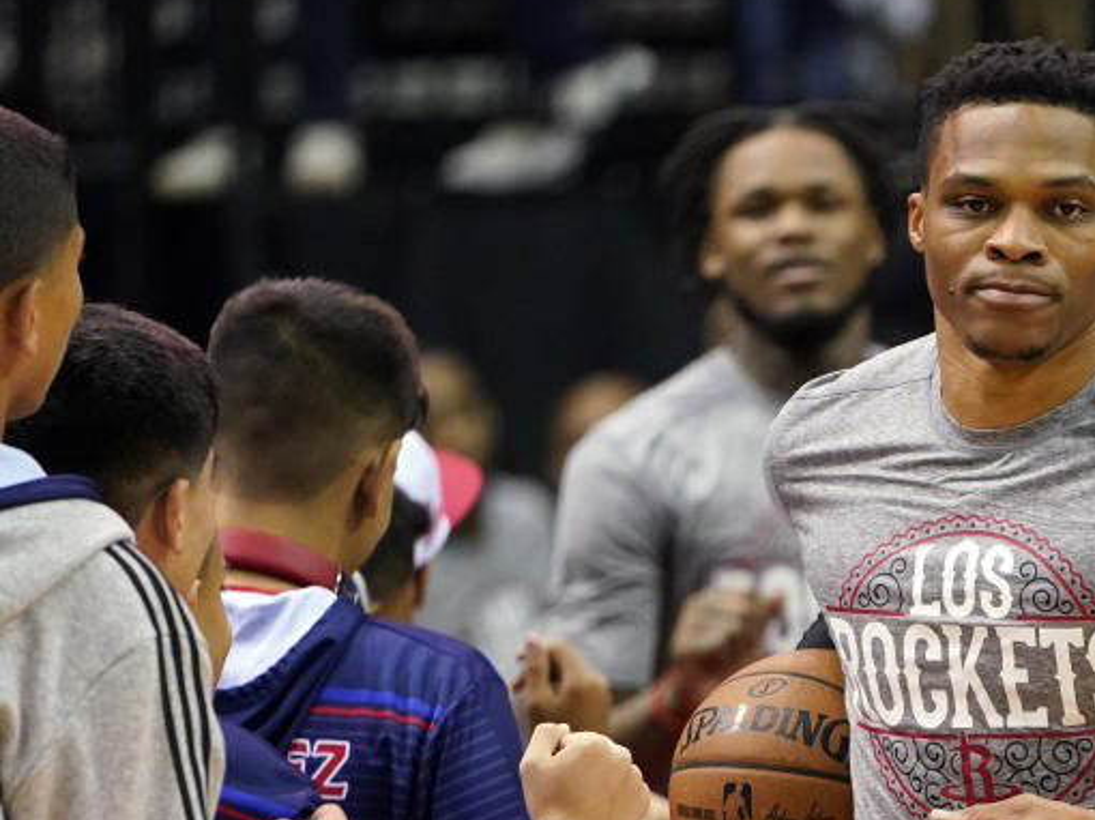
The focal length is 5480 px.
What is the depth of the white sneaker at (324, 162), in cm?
2001.6
